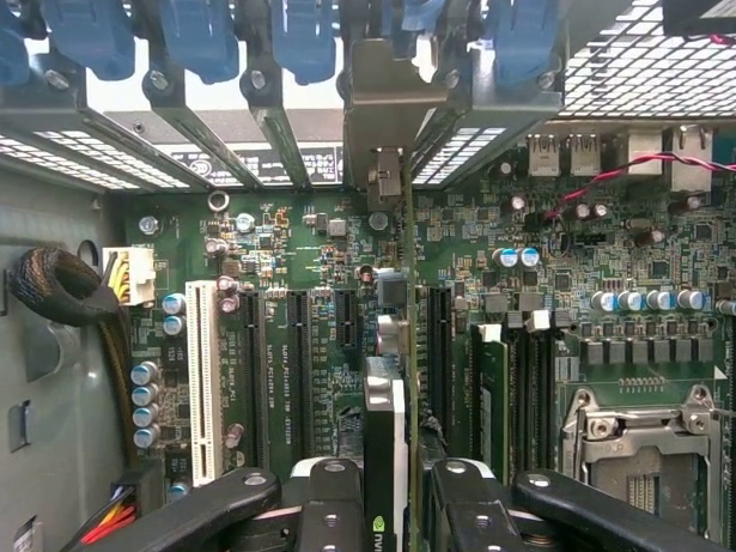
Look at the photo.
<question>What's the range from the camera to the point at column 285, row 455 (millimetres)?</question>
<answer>Maybe 208 millimetres.</answer>
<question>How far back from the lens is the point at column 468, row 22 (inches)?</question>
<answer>Looks like 3.8 inches.</answer>
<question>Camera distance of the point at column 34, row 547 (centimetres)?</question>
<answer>Close to 15.0 centimetres.</answer>
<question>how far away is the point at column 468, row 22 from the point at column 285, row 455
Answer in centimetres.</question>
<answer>I'd say 18.2 centimetres.</answer>
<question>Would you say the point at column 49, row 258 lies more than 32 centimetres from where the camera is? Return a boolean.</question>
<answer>false</answer>
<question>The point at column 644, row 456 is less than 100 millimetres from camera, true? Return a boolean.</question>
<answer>false</answer>
